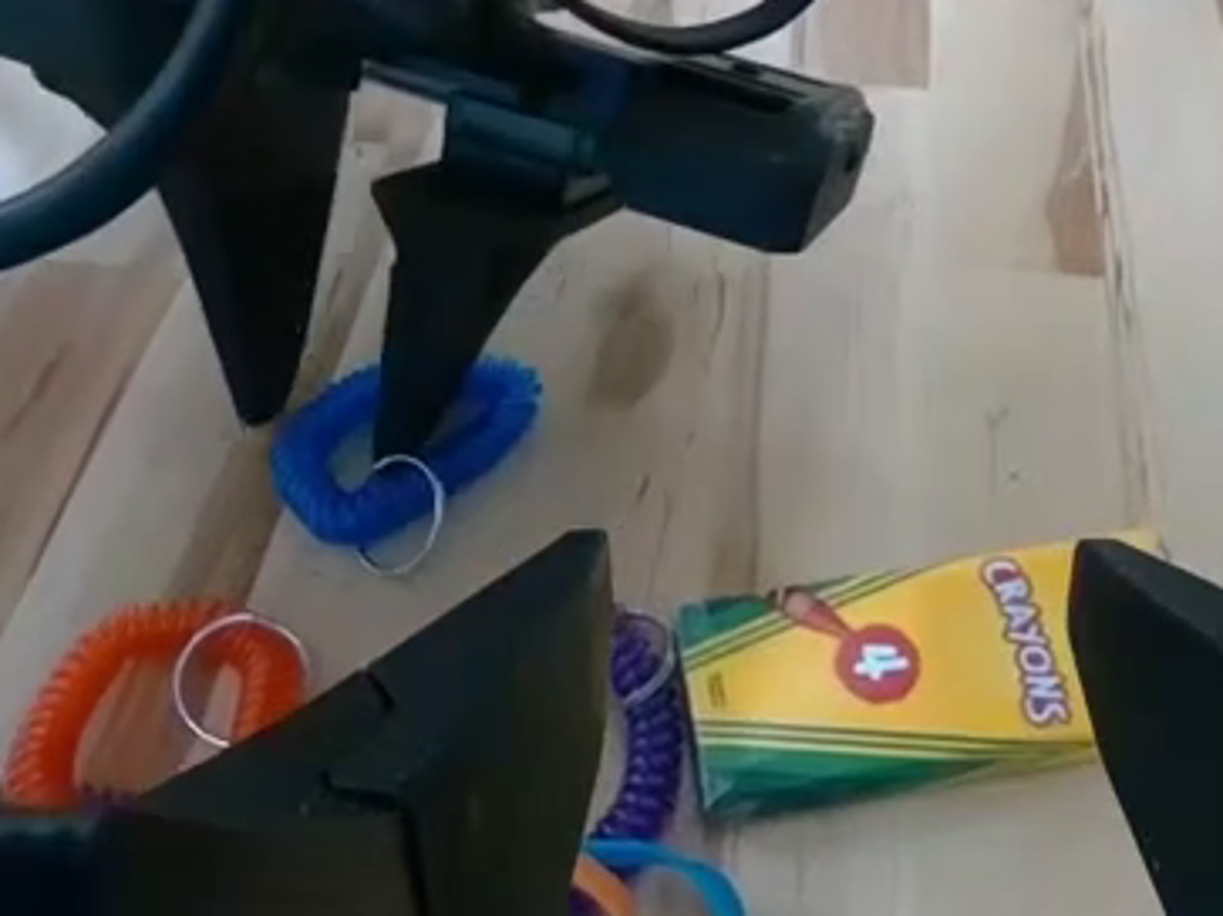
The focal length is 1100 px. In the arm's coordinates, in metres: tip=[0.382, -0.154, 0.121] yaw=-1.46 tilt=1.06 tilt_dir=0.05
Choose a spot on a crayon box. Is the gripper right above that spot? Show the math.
Crayon box: pixel (897, 678)
Where the gripper would land: (739, 889)
Gap right in the image ≈ 0.028 m
Gap up in the image ≈ 0.035 m
Image right, in the arm's axes = (cos(yaw), sin(yaw)) = (cos(-1.46), sin(-1.46)) = (0.111, -0.994)
Image up, in the arm's axes = (-sin(yaw), cos(yaw)) = (0.994, 0.111)
Move = gap right × image right + gap up × image up = 0.028 × (0.111, -0.994) + 0.035 × (0.994, 0.111) = (0.038, -0.024) m
Goal = tip + move = (0.382, -0.154) + (0.038, -0.024) = (0.420, -0.178) m
Length of the move = √(0.038² + (-0.024)²) = 0.045 m
Lined up (within 0.02 m)? 0.045 ≥ 0.02, so no
